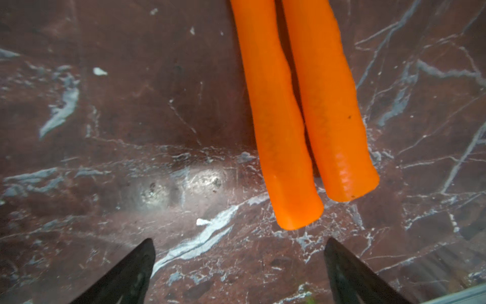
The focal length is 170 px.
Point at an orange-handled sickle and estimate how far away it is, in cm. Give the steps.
Location: (286, 163)
Edge pixels: (252, 117), (297, 106)
Apparent size = sqrt((297 - 252)**2 + (117 - 106)**2) = 46 px
Real size ~ 2.3 cm
Depth = focal length * real size / apparent size = 170 * 2.3 / 46 = 8.5 cm
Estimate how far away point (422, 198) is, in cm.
14.0
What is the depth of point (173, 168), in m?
0.10
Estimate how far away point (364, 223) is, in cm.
14.2
